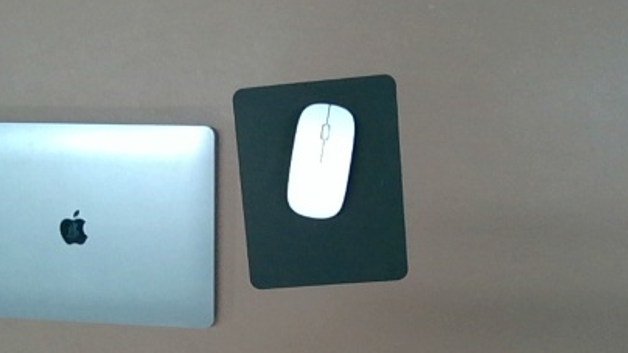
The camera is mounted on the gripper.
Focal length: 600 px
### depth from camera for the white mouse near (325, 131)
Approximately 58.8 cm

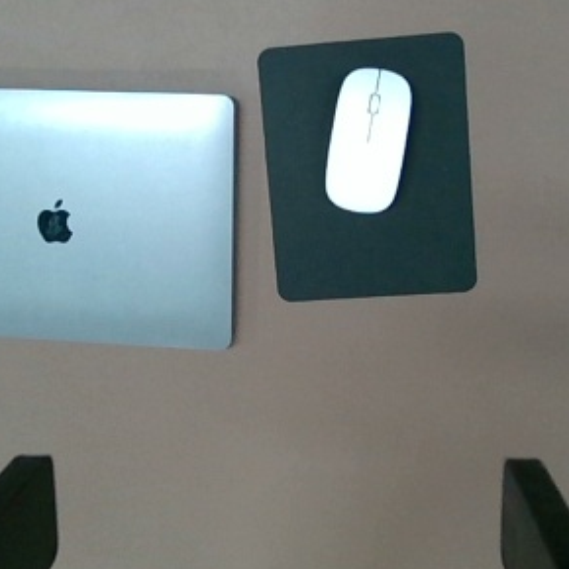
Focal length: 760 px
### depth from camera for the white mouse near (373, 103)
Approximately 58.8 cm

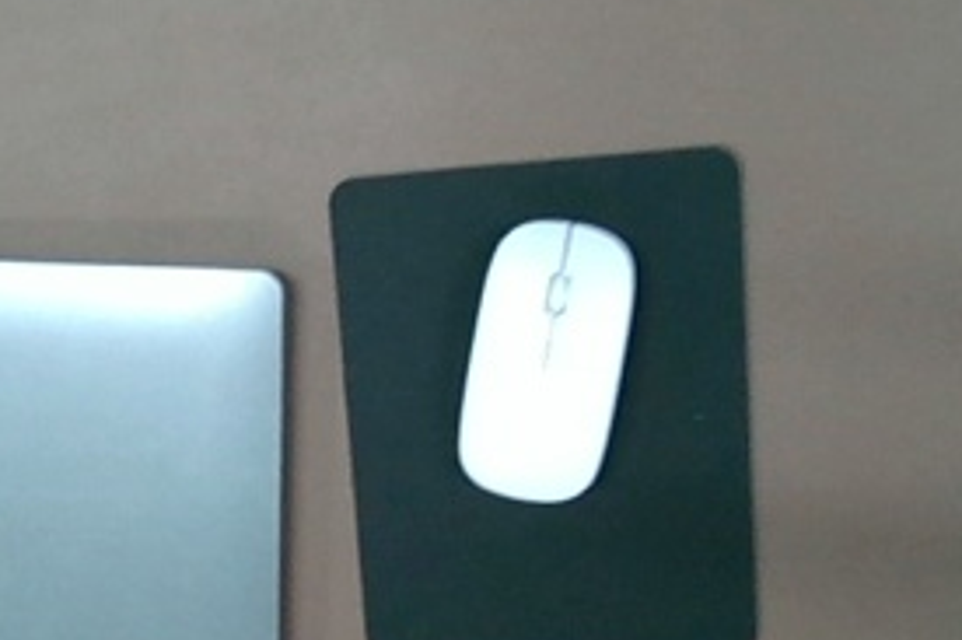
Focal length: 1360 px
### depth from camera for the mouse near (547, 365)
Approximately 53.3 cm

